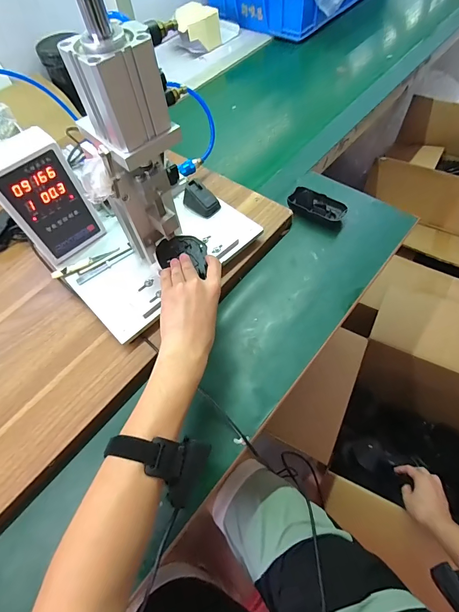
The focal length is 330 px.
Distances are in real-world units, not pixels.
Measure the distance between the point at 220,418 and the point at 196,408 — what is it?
0.036 metres

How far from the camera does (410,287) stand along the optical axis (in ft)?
3.042

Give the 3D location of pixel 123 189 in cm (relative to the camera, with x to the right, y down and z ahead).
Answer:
(-13.2, -14.5, 41.3)

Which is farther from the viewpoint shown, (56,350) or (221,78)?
(221,78)

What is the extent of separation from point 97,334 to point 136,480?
27.0cm

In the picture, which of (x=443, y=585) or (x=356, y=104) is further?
(x=356, y=104)

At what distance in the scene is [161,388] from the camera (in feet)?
1.185

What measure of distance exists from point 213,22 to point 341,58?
0.443 m

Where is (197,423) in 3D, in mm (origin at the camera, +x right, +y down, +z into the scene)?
(-44, 163, 461)

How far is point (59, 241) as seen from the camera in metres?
0.545

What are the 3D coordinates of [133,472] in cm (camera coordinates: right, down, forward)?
(-9.1, 15.8, 31.6)

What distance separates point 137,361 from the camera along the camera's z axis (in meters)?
0.499

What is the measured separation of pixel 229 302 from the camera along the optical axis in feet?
1.837

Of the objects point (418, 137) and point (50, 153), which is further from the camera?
point (418, 137)

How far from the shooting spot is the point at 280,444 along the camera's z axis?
772 millimetres

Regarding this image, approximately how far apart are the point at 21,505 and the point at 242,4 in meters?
1.376

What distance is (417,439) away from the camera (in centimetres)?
101.1

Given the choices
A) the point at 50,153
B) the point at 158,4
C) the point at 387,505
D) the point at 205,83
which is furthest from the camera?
the point at 158,4

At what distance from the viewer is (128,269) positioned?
0.546 metres

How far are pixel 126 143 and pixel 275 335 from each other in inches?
13.59

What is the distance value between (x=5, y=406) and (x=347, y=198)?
68.5cm

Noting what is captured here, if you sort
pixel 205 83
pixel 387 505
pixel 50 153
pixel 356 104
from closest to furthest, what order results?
pixel 50 153 < pixel 387 505 < pixel 356 104 < pixel 205 83

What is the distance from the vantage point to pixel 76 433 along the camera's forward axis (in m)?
0.456
